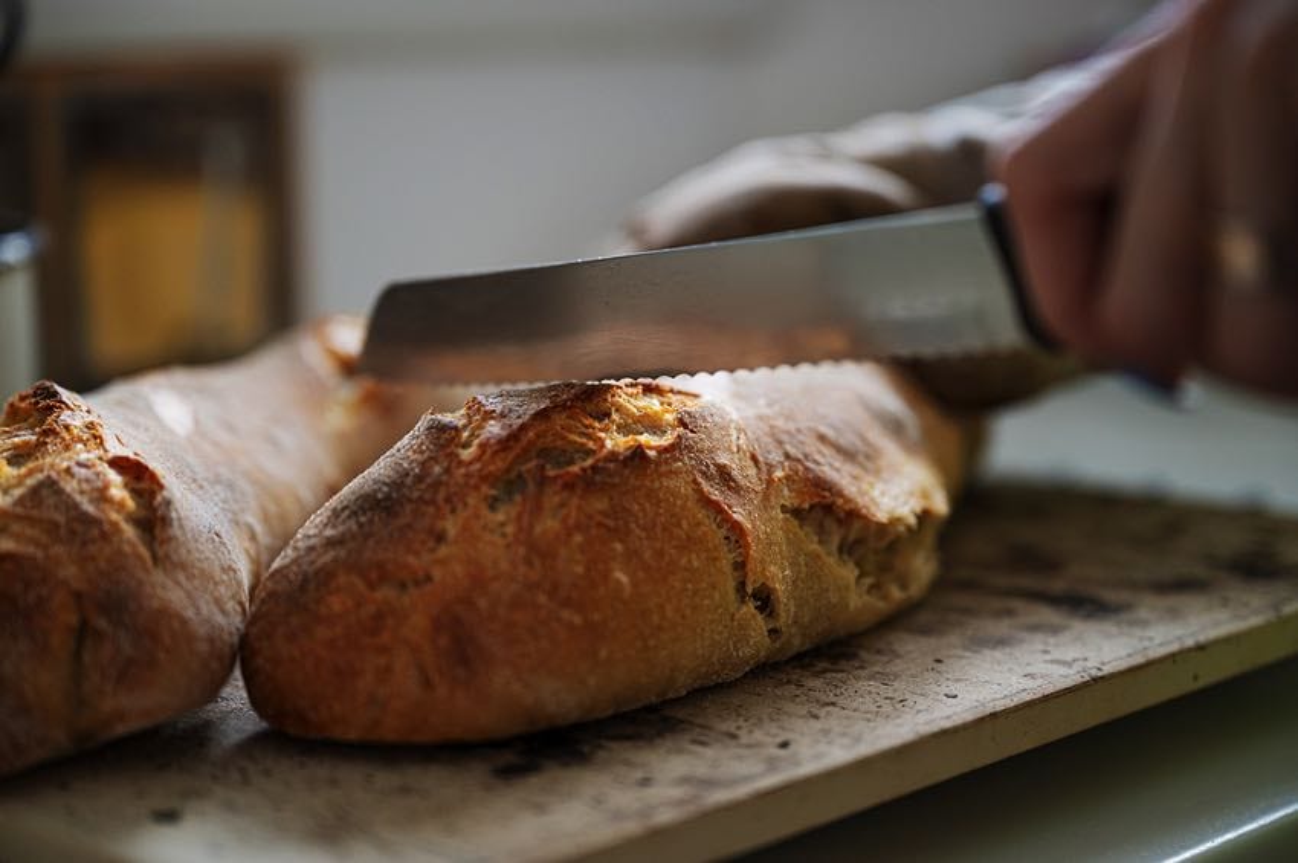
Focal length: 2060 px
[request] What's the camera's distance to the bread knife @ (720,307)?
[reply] Roughly 59.1 cm.
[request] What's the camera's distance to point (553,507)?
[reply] Roughly 53.2 cm.
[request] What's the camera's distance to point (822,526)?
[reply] Roughly 59.2 cm.
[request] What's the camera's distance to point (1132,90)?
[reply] Roughly 68.6 cm.
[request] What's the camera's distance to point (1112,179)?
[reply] Roughly 70.2 cm.
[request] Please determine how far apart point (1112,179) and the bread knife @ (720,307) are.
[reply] Roughly 18.4 cm.
